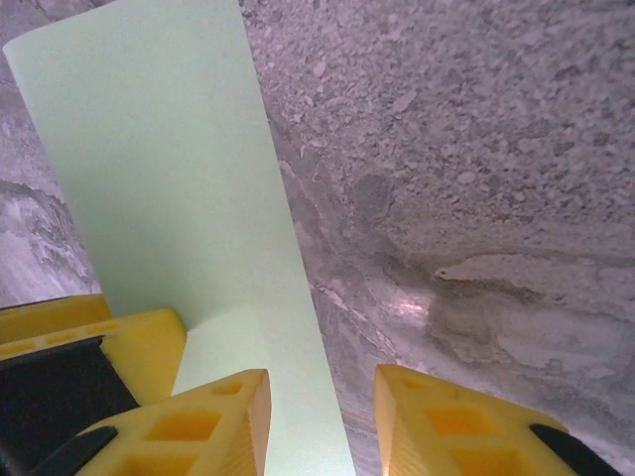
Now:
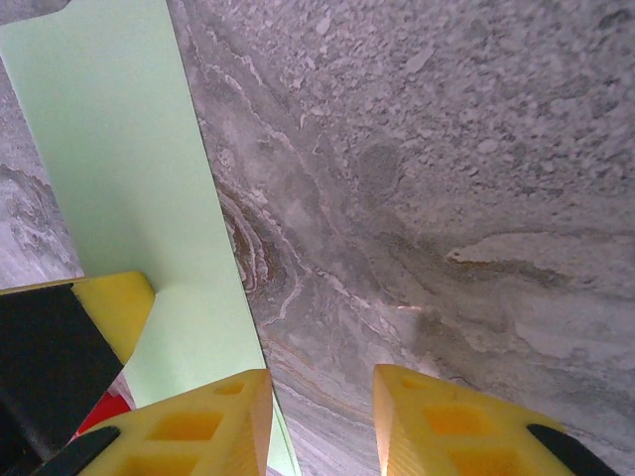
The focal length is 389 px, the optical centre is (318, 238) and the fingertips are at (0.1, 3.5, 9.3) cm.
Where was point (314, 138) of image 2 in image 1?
[313, 167]
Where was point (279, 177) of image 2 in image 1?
[282, 200]
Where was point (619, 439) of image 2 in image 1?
[594, 443]
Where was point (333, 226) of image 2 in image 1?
[332, 246]
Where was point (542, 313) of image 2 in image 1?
[520, 327]
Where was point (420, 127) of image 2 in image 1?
[407, 159]
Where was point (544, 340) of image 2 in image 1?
[523, 352]
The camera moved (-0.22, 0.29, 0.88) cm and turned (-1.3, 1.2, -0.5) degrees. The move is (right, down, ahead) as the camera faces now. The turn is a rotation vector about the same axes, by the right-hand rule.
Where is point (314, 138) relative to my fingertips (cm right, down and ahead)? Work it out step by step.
Match in image 1: (313, 167)
Lens distortion: small
Corrected for the turn = (313, 167) rotated by (1.3, -1.2, 0.5) degrees = (305, 158)
Parallax in y = 158 − 138 = 20 px
Pixels from centre = 158 − 238 = -80 px
Depth = (focal length × move down − pixels from centre × move ahead) ÷ parallax = (389 × 0.29 − (-80) × 0.88) ÷ 20 = (112.81 − (-70.4)) ÷ 20 = 183.21 ÷ 20 = 9.2 cm
Right of the camera = (x − centre x) × depth ÷ focal length = (314 − 318) × 9.2 ÷ 389 = -0.1 cm
Down from the camera = (y − centre y) × depth ÷ focal length = (138 − 238) × 9.2 ÷ 389 = -2.4 cm
From the fingertips = (right, down, depth) − fingertips = (-0.1, -2.4, 9.2) − (0.1, 3.5, 9.3) = (-0.2, -5.9, -0.1) cm
Would closing now pinch that exact spot? no
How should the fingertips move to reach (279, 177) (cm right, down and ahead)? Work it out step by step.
Match in image 1: (282, 200)
Lens distortion: small
Corrected for the turn = (282, 200) rotated by (1.3, -1.2, 0.5) degrees = (274, 191)
Parallax in y = 191 − 177 = 14 px
Pixels from centre = 191 − 238 = -47 px
Depth = (focal length × move down − pixels from centre × move ahead) ÷ parallax = (389 × 0.29 − (-47) × 0.88) ÷ 14 = (112.81 − (-41.36)) ÷ 14 = 154.17 ÷ 14 = 11.0 cm
Right of the camera = (x − centre x) × depth ÷ focal length = (279 − 318) × 11.0 ÷ 389 = -1.1 cm
Down from the camera = (y − centre y) × depth ÷ focal length = (177 − 238) × 11.0 ÷ 389 = -1.7 cm
From the fingertips = (right, down, depth) − fingertips = (-1.1, -1.7, 11.0) − (0.1, 3.5, 9.3) = (-1.2, -5.2, 1.7) cm
Would closing now pinch that exact spot? no
